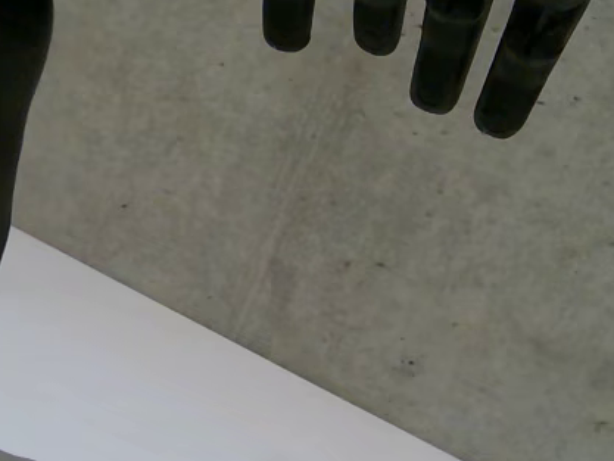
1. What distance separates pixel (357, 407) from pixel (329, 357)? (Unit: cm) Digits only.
6.7
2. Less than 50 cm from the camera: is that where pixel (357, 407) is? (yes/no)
No.
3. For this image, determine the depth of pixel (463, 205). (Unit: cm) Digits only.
64.7
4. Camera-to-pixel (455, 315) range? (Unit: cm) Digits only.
65.7
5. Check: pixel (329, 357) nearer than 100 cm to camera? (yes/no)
Yes.
